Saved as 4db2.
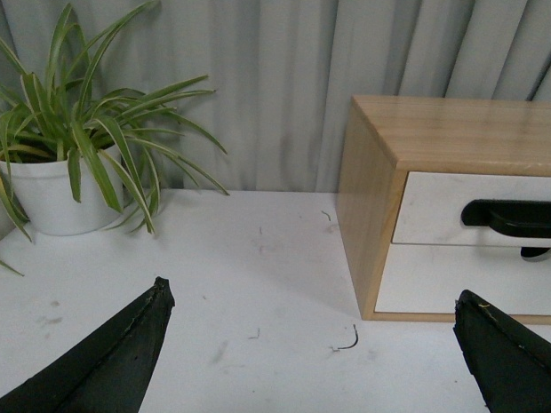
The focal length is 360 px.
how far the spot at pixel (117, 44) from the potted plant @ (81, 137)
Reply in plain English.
About 20 centimeters apart.

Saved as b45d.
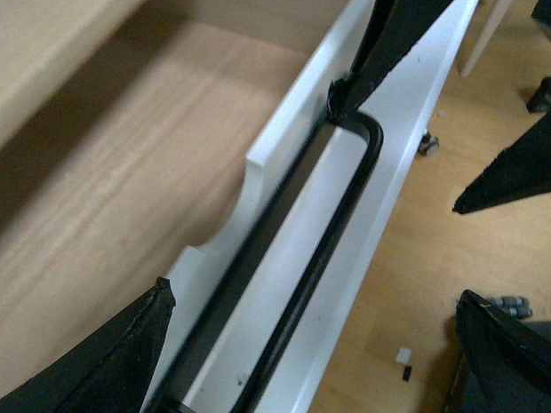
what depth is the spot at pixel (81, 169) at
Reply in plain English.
Depth: 26 centimeters.

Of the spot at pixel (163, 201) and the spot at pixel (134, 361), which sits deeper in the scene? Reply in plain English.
The spot at pixel (163, 201), I'd say.

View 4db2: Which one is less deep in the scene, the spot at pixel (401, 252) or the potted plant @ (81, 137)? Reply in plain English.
That's the spot at pixel (401, 252).

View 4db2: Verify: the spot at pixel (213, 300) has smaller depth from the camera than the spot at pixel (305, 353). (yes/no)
no

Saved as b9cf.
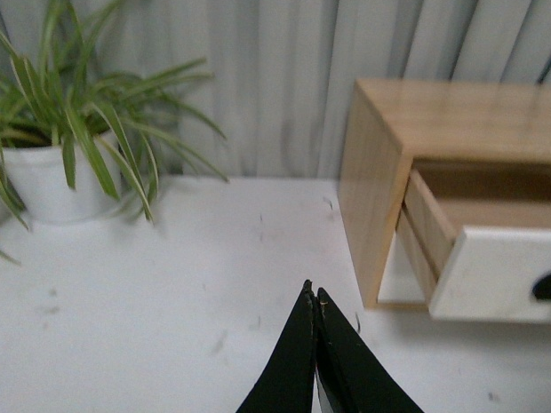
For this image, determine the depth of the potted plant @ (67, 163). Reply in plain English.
About 38 centimeters.

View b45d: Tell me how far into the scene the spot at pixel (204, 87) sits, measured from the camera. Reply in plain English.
Roughly 27 centimeters.

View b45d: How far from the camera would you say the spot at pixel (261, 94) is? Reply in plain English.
Roughly 26 centimeters from the viewpoint.

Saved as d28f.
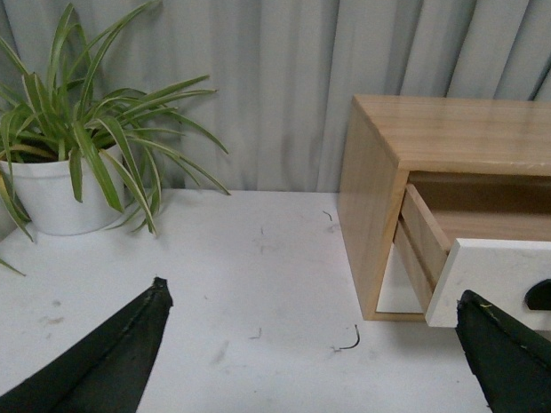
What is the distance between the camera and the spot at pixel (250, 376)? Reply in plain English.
It's roughly 36 centimeters from the lens.

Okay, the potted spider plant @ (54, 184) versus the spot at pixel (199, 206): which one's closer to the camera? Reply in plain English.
The potted spider plant @ (54, 184) is closer.

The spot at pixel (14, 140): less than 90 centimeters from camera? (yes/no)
yes

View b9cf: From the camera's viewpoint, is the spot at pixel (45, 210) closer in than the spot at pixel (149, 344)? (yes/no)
no

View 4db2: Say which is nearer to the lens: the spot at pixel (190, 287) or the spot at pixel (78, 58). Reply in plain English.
It looks like the spot at pixel (190, 287) is nearer.

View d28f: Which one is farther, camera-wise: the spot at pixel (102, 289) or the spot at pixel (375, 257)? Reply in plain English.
The spot at pixel (102, 289) is farther.

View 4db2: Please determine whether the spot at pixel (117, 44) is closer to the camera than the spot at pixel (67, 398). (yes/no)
no

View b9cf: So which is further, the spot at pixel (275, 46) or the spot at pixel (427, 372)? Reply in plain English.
The spot at pixel (275, 46) is the more distant one.

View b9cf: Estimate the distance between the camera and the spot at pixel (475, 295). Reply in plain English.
Looks like 24 centimeters.

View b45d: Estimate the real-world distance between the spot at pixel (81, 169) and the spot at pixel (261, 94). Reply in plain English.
Roughly 14 centimeters.

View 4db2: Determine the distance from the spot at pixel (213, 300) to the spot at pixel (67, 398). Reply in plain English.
It's about 40 centimeters.

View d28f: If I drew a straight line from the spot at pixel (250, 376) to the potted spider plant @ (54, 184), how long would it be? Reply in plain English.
37 centimeters or so.

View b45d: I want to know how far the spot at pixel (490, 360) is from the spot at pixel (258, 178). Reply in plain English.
Looks like 9 centimeters.

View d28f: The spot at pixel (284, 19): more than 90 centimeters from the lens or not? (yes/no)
no

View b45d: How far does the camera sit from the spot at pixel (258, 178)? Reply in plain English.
Estimated at 14 centimeters.

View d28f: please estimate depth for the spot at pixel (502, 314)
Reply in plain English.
Around 9 centimeters.

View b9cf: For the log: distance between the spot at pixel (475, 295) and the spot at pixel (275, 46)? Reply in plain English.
roughly 46 centimeters

